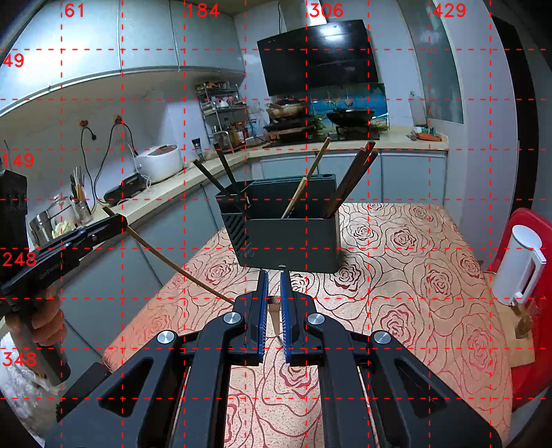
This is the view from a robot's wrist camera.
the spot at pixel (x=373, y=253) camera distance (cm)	39.0
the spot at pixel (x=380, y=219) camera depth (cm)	49.6
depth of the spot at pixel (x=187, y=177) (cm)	98.5
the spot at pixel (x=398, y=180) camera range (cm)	98.3
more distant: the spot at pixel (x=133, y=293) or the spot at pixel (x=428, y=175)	spot at pixel (x=428, y=175)
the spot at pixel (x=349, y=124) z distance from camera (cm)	113.8
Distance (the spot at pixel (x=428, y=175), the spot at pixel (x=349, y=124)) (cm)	56.4
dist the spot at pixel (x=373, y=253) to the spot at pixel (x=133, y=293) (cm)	81.8
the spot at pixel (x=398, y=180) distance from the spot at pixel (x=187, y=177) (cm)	110.1
